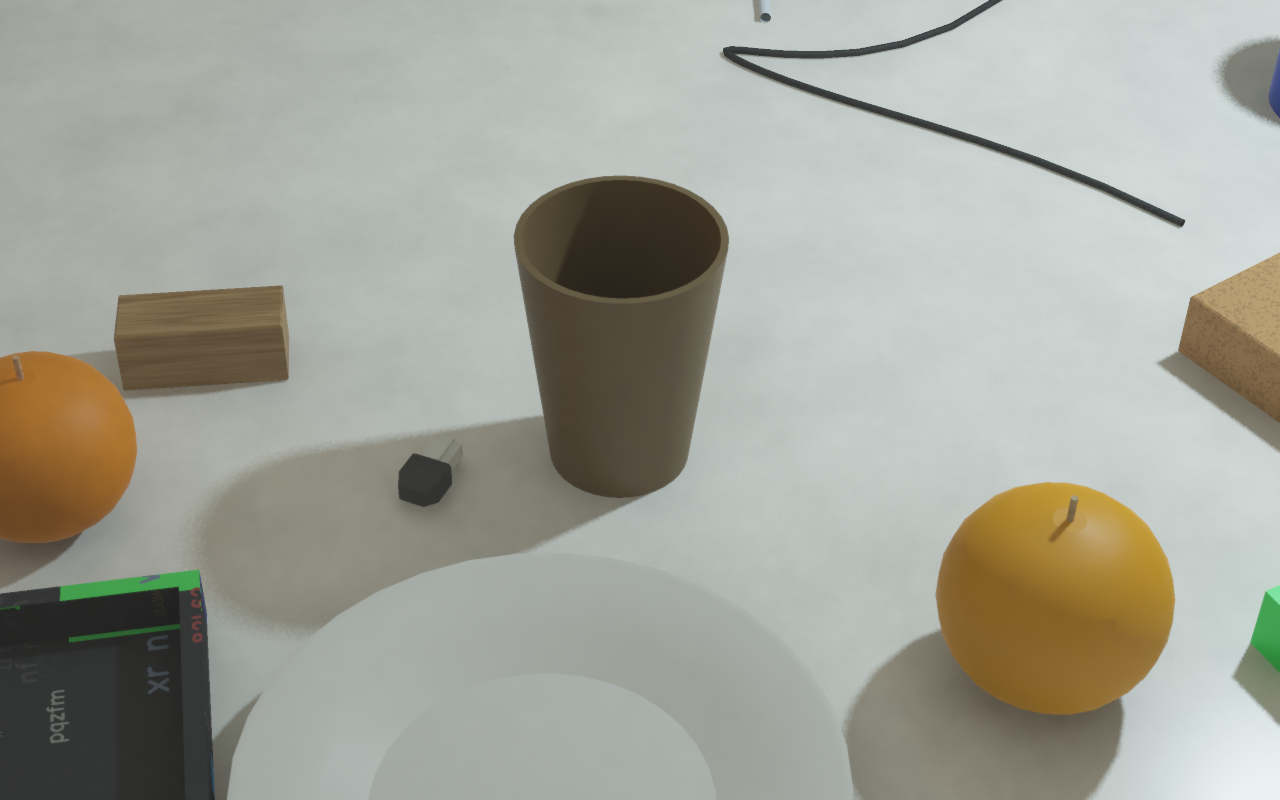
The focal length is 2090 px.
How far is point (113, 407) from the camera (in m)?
0.786
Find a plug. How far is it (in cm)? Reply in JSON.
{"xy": [429, 472], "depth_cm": 82.2}
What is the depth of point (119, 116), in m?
1.031
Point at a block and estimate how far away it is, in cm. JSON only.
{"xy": [202, 337], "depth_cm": 86.0}
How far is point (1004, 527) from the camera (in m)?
0.718
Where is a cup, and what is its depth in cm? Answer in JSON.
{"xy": [616, 347], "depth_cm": 76.7}
